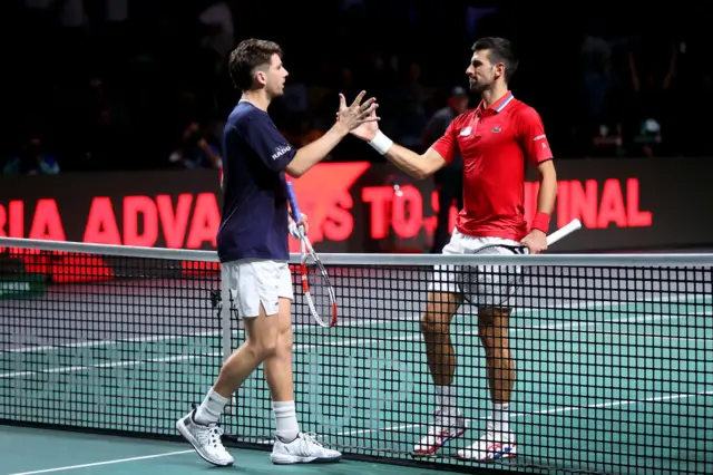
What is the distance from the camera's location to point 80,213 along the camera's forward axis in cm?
2847

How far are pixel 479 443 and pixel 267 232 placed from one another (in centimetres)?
157

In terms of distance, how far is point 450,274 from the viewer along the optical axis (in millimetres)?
13734

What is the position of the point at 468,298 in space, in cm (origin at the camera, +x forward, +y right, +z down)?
(1355, 56, 30)

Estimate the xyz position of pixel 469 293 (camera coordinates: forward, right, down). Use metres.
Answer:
(13.39, 0.56, 0.28)

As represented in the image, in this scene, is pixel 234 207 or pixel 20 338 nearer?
pixel 234 207

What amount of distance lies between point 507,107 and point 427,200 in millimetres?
19516

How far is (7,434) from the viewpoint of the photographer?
15.0 meters

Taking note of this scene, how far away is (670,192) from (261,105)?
2422 cm

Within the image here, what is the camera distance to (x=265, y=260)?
1261 centimetres

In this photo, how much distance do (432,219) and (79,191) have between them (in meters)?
5.84

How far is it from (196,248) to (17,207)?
260 centimetres

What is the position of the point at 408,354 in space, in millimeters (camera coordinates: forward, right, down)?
(19765, 379, 853)

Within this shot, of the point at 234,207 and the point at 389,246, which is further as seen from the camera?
the point at 389,246

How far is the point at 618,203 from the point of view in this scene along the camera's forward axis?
35444 mm

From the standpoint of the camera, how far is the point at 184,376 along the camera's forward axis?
1821 centimetres

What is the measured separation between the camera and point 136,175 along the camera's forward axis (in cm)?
2936

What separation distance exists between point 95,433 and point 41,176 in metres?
13.5

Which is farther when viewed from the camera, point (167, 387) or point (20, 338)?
point (20, 338)

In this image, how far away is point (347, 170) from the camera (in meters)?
31.7

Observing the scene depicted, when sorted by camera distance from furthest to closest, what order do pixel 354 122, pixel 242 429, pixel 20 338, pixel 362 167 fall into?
pixel 362 167
pixel 20 338
pixel 242 429
pixel 354 122

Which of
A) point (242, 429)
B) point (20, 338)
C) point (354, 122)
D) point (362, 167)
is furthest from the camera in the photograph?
point (362, 167)

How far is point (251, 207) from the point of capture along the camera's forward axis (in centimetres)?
1258
